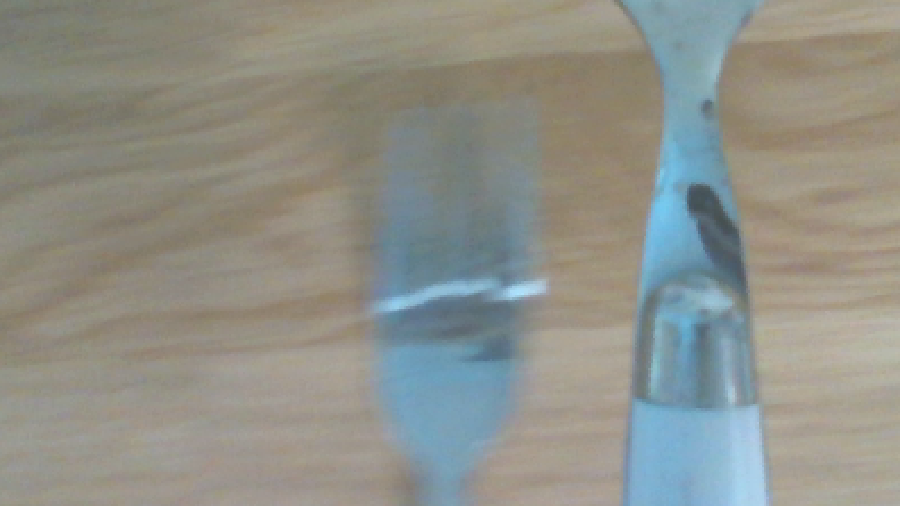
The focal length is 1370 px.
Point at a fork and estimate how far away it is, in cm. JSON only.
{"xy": [459, 209], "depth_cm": 25.9}
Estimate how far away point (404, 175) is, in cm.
26.1
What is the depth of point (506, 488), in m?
0.252
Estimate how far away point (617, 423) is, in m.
0.253
